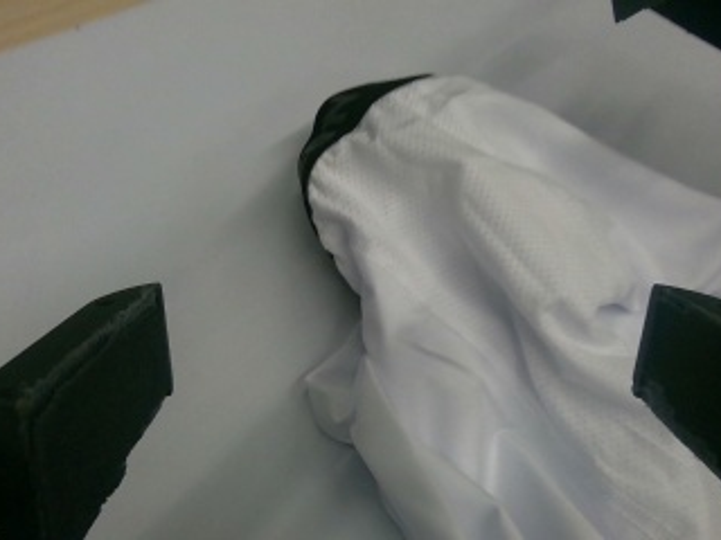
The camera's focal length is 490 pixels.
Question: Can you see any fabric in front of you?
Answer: Yes, there is crumpled fabric between your gripper's fingers.

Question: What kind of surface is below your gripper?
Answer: A plain, pale grey or white surface.

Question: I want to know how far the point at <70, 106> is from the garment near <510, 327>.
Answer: 21.9 cm

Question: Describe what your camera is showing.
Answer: A crumpled white piece of fabric with a dark edge lies on a pale surface, with your dark gripper fingers visible on either side.

